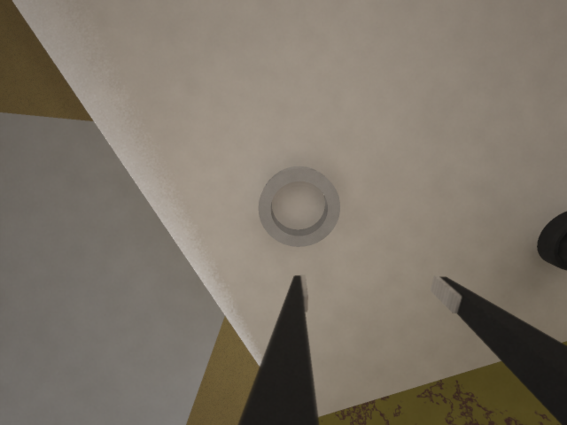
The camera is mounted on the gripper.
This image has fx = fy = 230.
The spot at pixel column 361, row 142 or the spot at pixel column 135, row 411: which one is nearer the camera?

spot at pixel column 361, row 142

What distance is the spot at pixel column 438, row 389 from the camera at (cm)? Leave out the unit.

48.9

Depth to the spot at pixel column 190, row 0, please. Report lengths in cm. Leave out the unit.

25.9

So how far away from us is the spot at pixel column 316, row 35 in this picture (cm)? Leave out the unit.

26.7

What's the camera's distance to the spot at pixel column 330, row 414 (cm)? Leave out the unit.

53.8

